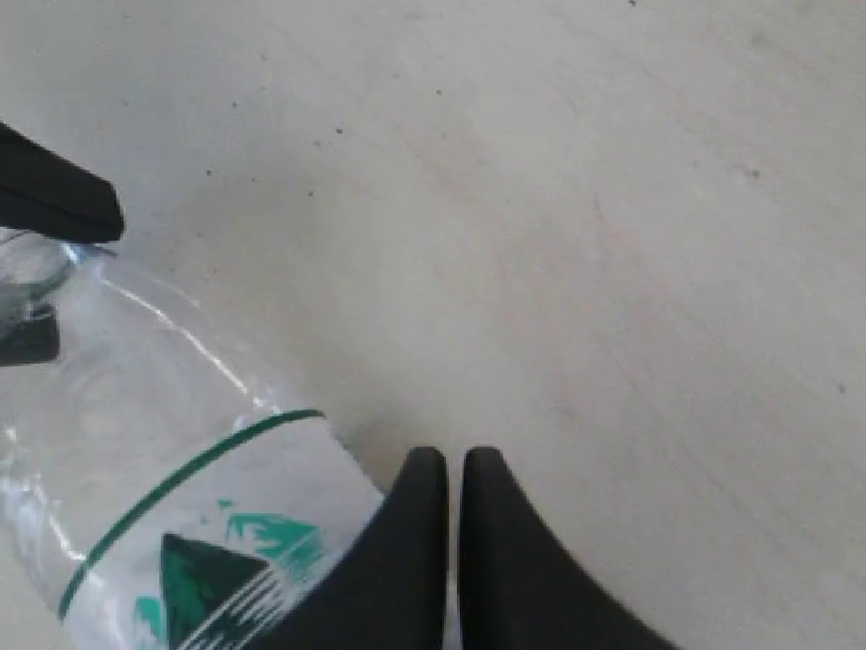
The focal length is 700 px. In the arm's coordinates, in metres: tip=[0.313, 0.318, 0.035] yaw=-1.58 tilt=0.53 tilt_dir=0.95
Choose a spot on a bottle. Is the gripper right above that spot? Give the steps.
Bottle: at (197, 510)
Where the gripper would land: (517, 454)
Error right in the image ≈ -0.041 m
Error up in the image ≈ -0.003 m
Image right, in the arm's axes = (cos(yaw), sin(yaw)) = (cos(-1.58), sin(-1.58)) = (-0.009, -1.000)
Image up, in the arm's axes = (-sin(yaw), cos(yaw)) = (1.000, -0.009)
Move = error right × image right + error up × image up = -0.041 × (-0.009, -1.000) + (-0.003) × (1.000, -0.009) = (-0.003, 0.041) m
New position = tip + move = (0.313, 0.318) + (-0.003, 0.041) = (0.310, 0.359) m
Distance to move = √((-0.003)² + 0.041²) = 0.041 m
Lined up (within 0.02 m)? 0.041 ≥ 0.02, so no
